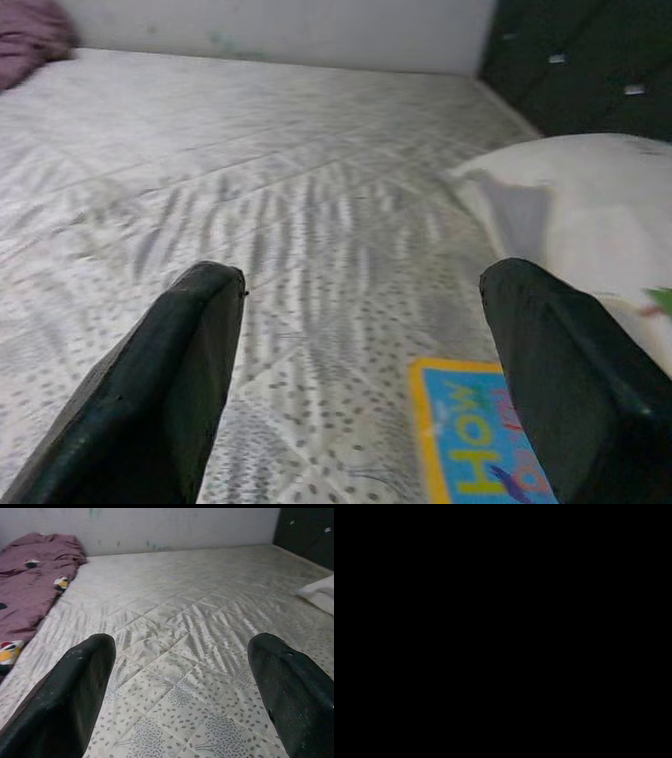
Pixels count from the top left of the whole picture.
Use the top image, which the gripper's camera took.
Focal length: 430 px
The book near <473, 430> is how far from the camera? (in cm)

About 40.1 centimetres

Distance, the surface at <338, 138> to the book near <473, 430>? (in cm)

About 66.9 centimetres

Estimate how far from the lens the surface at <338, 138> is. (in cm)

About 91.6 centimetres

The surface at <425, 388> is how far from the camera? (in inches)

About 17.1 inches

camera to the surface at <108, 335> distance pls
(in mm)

About 454 millimetres

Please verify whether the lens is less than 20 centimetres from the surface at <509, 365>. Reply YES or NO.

YES

